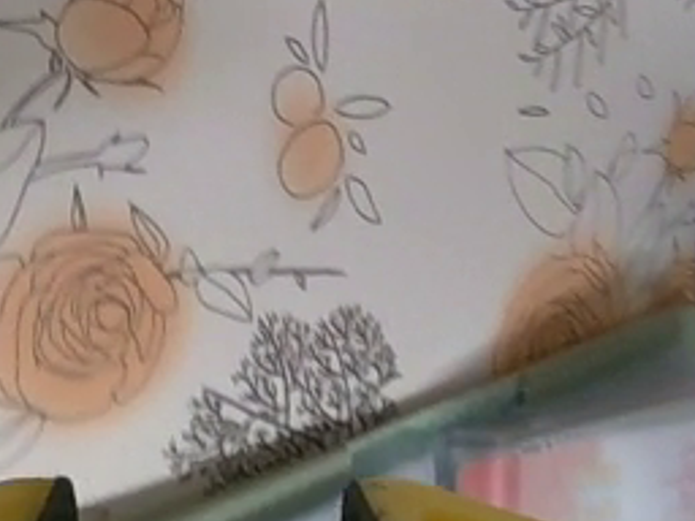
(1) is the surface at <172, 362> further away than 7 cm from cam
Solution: Yes.
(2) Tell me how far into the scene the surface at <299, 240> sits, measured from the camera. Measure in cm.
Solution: Roughly 16.1 cm from the viewpoint.
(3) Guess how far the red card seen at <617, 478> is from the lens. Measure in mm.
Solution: Depth: 196 mm.
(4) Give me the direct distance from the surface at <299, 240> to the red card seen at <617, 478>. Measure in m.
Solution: About 0.075 m apart.
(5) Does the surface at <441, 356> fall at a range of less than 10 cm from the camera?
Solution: No.
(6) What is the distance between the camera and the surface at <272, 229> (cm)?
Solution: Depth: 15.7 cm.
